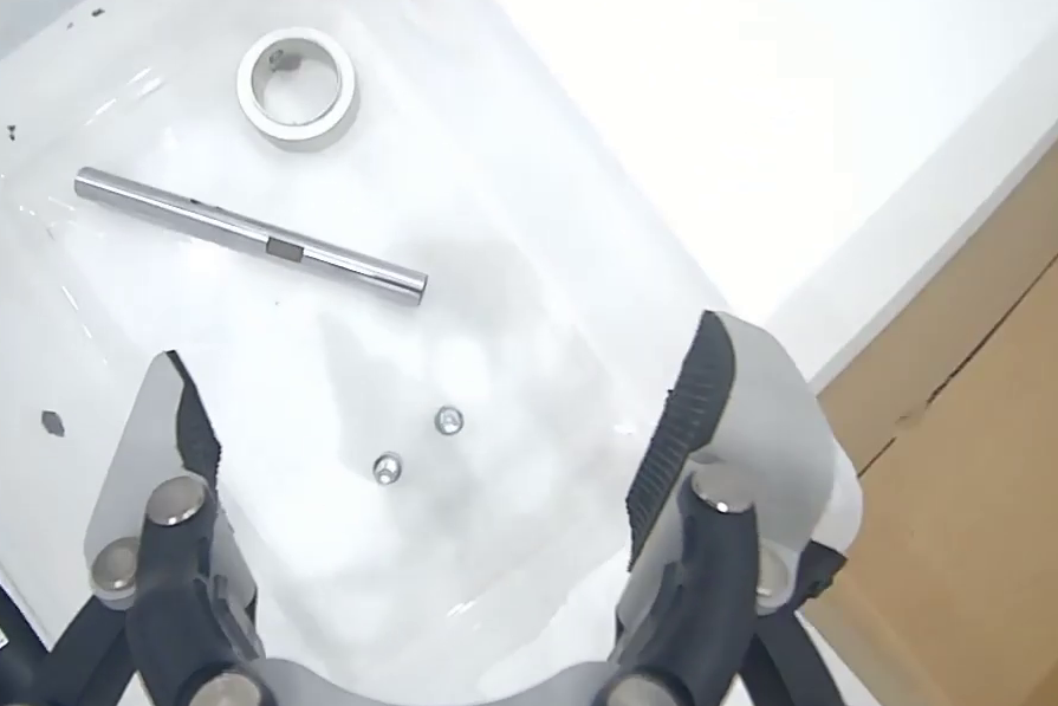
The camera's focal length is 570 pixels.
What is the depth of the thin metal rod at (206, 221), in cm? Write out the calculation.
Real span ≈ 15.3 cm
Endpoints: (75, 180), (424, 290)
Apparent span = √((424 - 75)² + (290 - 180)²) = 366 px
Distance from the camera = focal length × real span / apparent span = 570 × 15.3 / 366 = 23.8 cm
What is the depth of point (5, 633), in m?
0.481
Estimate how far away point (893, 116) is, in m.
0.266
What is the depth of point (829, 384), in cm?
24.9
